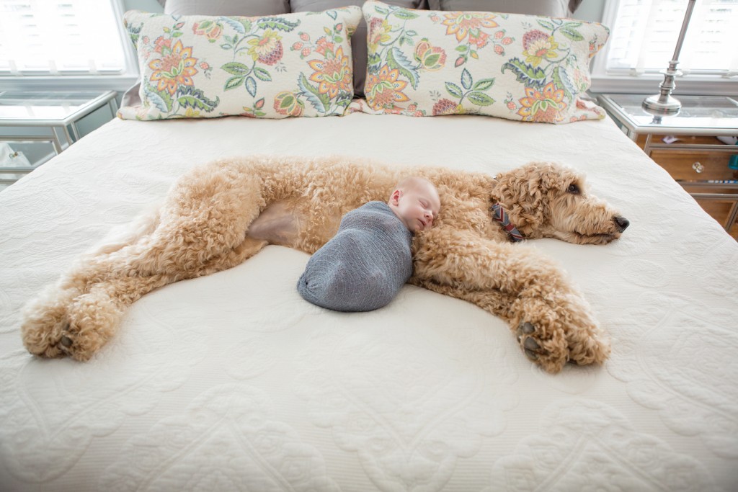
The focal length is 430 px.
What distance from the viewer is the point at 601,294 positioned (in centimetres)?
110

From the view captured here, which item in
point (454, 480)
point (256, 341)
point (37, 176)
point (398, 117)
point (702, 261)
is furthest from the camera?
point (398, 117)

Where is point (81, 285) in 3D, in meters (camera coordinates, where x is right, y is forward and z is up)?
(-0.75, 1.14, -0.10)

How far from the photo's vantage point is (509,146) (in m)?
1.87

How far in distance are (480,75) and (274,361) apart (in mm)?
1721

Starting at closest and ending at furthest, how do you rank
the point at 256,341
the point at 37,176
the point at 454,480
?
the point at 454,480 < the point at 256,341 < the point at 37,176

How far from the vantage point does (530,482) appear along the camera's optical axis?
0.72 meters

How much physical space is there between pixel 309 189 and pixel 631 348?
965mm

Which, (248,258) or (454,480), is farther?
(248,258)

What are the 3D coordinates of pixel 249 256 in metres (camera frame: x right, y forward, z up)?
(-0.36, 1.32, -0.03)

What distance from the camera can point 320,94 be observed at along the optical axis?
2160 millimetres

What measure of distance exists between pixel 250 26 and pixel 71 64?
5.49ft

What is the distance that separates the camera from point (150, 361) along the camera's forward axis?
914 millimetres

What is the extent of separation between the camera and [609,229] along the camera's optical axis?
1309 mm

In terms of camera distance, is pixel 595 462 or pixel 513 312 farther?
pixel 513 312

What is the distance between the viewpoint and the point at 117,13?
9.17 feet

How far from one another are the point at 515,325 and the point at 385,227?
0.41 metres

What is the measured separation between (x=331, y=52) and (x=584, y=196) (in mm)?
1409

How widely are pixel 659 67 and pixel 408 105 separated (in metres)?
1.80

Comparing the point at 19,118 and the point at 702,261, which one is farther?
the point at 19,118

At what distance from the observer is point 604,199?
1496mm

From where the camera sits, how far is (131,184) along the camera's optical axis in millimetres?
1631

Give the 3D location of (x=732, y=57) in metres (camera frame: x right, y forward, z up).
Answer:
(2.23, 2.66, 1.15)
